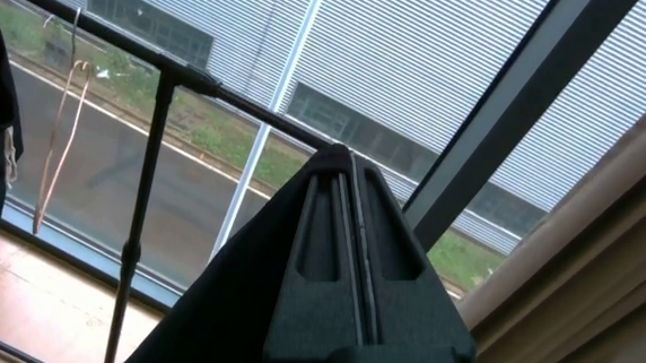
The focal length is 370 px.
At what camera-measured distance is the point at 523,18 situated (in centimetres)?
78.4

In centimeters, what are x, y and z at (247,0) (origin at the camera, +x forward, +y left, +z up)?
(89.6, 18.5, 44.6)

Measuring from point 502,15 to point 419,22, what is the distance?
0.569 ft

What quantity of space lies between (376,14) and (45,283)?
147.9cm

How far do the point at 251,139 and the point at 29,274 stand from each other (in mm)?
1044

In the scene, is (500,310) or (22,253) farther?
(22,253)

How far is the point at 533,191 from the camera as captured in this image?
889mm

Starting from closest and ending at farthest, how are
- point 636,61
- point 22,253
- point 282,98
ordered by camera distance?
1. point 636,61
2. point 282,98
3. point 22,253

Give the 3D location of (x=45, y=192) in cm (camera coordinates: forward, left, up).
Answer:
(140.7, 109.3, -4.4)

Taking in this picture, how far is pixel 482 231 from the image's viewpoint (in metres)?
0.974

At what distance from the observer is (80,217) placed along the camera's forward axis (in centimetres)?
143.0

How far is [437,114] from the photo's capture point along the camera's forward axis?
3.032 ft

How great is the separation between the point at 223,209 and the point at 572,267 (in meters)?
0.978

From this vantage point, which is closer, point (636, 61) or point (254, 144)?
point (636, 61)

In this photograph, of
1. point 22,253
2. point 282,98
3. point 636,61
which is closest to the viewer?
point 636,61

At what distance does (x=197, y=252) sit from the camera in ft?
4.455

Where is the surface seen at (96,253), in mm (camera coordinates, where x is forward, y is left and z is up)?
(1447, 913, -292)

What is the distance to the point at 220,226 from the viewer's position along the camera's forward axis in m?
1.270

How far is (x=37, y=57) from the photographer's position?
113.0cm

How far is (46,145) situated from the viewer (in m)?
1.299

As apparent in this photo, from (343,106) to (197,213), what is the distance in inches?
25.71

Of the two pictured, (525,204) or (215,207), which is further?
(215,207)

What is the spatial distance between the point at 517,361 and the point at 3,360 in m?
1.505
